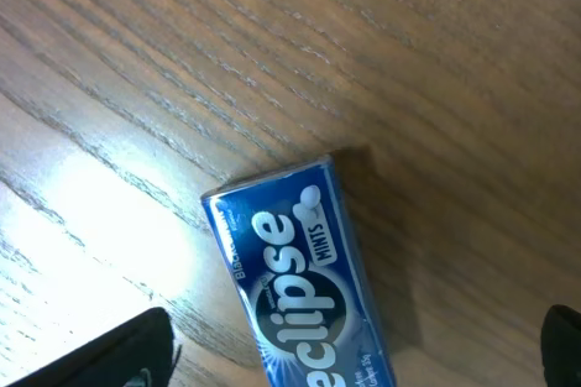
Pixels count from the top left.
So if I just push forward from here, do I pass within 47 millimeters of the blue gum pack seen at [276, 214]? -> yep
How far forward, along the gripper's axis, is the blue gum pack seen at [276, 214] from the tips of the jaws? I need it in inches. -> 1.1 inches from the fingertips.
